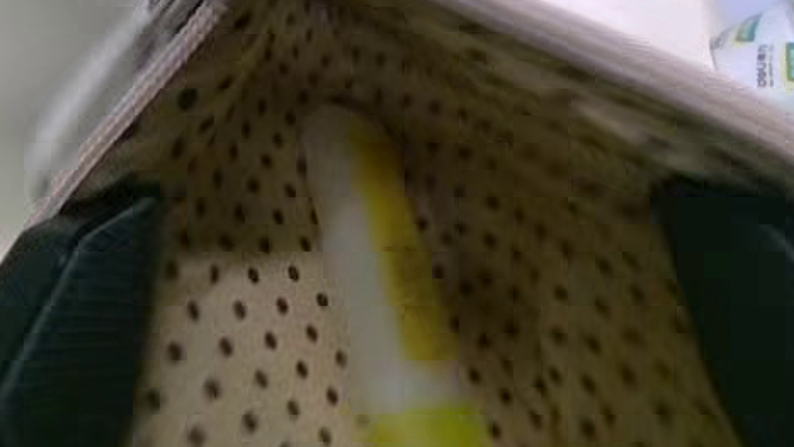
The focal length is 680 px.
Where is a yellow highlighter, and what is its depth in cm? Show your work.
Location: (402, 359)
Endpoints: (351, 360), (450, 338)
Size in pixels = √((450 - 351)² + (360 - 338)²) = 101 px
Physical size ≈ 2.0 cm
Distance = focal length × physical size / size in pixels = 680 × 2.0 / 101 = 13.5 cm
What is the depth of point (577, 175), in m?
0.107
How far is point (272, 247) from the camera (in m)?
0.128
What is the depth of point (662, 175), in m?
0.087
